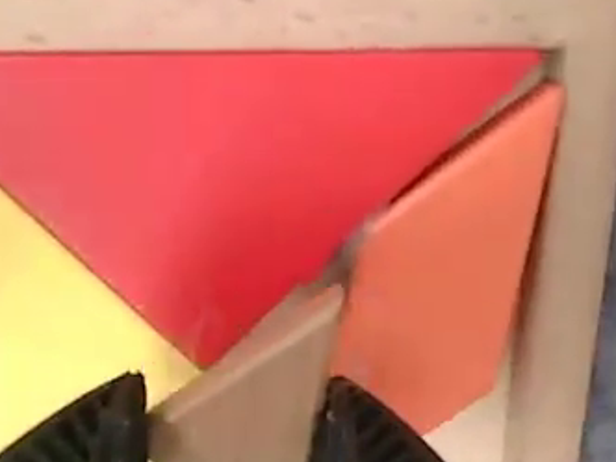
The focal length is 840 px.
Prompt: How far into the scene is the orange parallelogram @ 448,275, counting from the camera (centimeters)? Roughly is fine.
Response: About 14 centimeters.

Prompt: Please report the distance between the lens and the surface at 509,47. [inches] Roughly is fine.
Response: About 5 inches.

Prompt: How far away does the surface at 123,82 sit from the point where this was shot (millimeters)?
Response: About 129 millimeters.

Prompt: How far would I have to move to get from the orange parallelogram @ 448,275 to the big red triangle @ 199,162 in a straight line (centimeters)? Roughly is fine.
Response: About 4 centimeters.

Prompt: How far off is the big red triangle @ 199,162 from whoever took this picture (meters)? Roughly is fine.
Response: About 0.13 meters.

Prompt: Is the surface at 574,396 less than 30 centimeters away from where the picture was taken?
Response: Yes.

